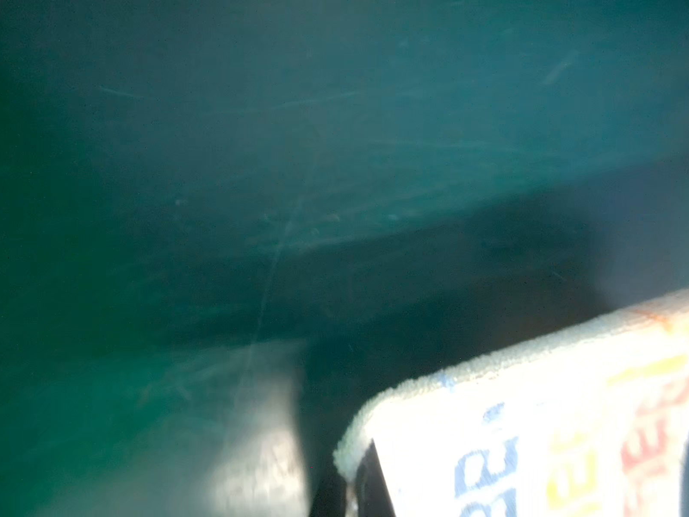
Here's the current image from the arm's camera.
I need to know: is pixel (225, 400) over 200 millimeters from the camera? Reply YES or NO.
NO
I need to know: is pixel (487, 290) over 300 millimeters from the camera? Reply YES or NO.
NO
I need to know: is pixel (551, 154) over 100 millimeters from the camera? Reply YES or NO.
YES
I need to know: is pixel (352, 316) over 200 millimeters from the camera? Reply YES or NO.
NO
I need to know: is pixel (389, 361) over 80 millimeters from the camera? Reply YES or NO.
YES
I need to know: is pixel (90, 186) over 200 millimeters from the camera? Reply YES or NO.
NO
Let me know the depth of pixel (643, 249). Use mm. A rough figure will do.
169 millimeters
